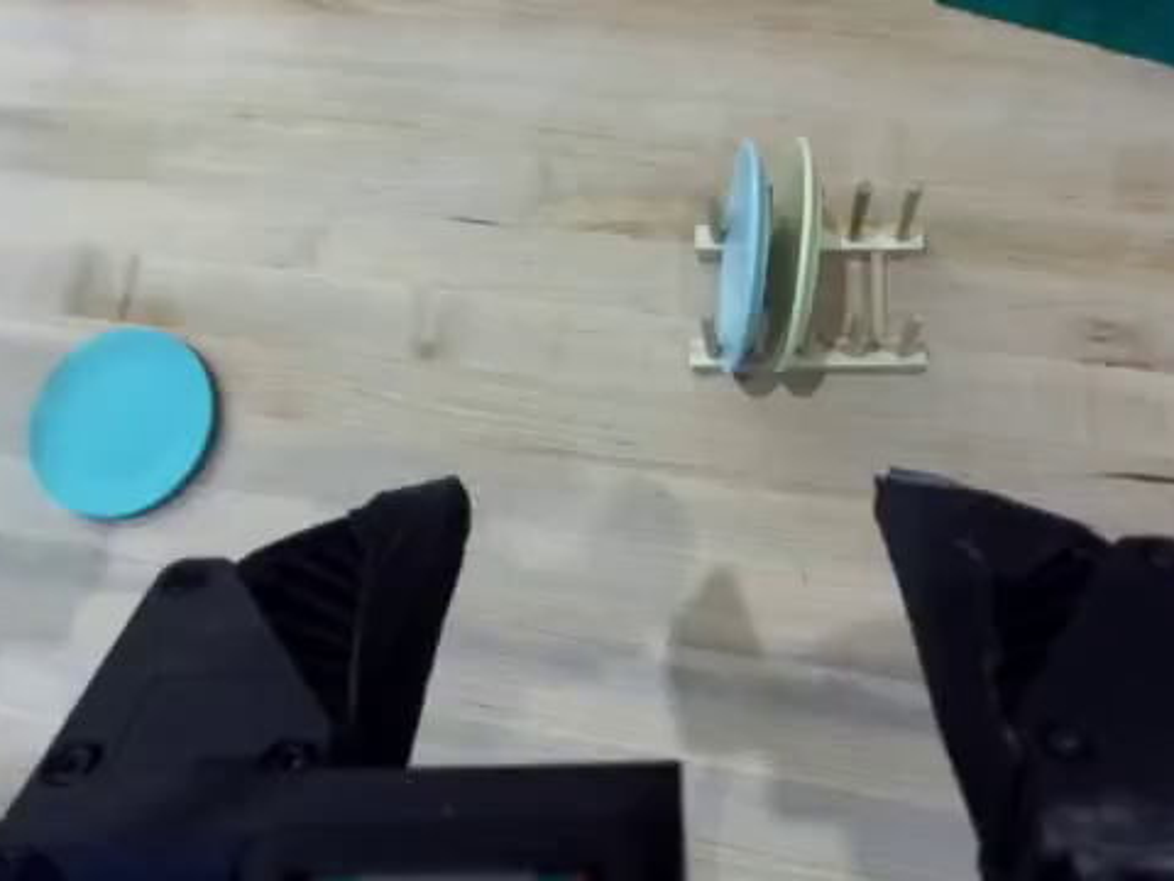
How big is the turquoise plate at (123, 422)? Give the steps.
True size: about 11.9 cm
Edge pixels: (124, 326), (124, 520)
Apparent size = 520 - 326 = 194 px
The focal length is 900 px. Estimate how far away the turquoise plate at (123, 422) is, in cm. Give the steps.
Depth = focal length * true size / apparent size = 900 * 11.9 / 194 = 55.2 cm
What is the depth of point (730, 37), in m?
0.548
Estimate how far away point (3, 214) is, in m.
0.578
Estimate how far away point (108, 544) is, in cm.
51.9
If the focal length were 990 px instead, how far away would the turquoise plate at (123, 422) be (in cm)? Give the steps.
Depth = focal length * true size / apparent size = 990 * 11.9 / 194 = 60.7 cm
